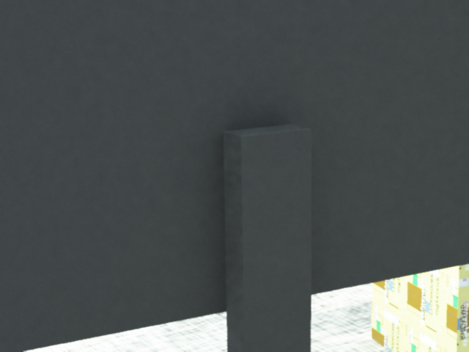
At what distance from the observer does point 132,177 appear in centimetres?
71.0

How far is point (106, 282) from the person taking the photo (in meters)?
0.714

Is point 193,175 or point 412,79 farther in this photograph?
point 412,79

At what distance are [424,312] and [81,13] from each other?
1.623ft

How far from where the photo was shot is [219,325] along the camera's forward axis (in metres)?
1.171

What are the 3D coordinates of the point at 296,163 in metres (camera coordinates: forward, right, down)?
(0.738, 0.042, -0.008)

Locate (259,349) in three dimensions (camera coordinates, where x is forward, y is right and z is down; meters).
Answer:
(0.751, 0.017, 0.121)

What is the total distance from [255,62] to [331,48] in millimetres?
63

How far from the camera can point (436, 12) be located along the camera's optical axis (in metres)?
0.806

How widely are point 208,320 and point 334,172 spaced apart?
44.3 cm

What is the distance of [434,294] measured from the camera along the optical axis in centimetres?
99.6

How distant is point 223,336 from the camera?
1.138 meters

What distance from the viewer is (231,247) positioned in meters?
0.744

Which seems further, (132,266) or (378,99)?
(378,99)

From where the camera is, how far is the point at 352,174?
796 mm

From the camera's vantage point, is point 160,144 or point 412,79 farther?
point 412,79

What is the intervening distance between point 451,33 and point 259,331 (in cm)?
26.9

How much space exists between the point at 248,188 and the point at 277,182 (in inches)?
0.88

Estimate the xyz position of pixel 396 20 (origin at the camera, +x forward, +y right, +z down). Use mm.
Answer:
(790, 118, -114)

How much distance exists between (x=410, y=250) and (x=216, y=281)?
0.169 m

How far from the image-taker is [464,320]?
0.965m
